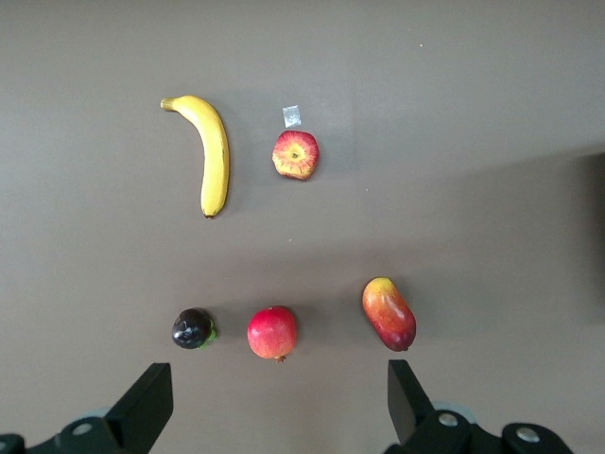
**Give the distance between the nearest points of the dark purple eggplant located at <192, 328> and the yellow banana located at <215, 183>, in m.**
0.152 m

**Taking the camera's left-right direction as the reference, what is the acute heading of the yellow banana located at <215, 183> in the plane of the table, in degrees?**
68°

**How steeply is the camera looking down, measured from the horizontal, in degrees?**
81°

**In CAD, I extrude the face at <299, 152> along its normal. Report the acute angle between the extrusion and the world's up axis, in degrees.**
4°

